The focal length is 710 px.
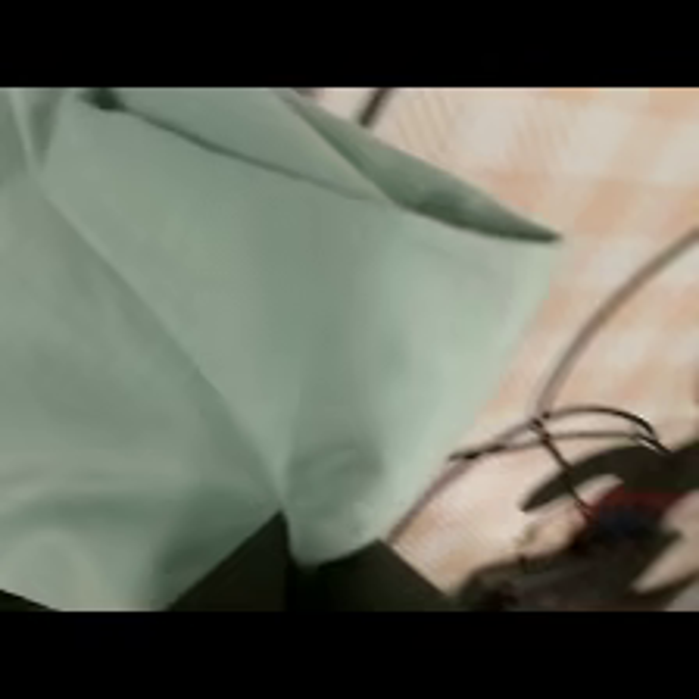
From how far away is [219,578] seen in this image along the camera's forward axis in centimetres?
14.5

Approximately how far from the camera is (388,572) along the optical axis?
0.150 metres
